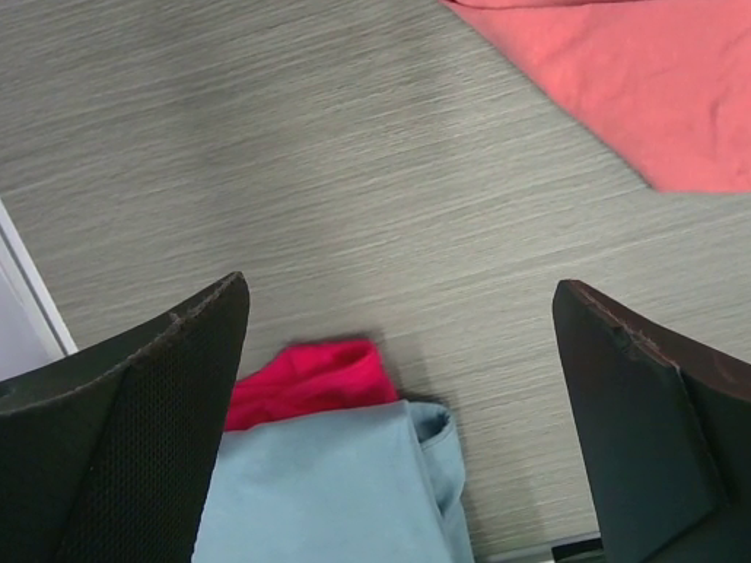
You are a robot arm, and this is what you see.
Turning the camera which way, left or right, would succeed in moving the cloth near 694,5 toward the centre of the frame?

Right

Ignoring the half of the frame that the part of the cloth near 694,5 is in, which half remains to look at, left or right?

Left

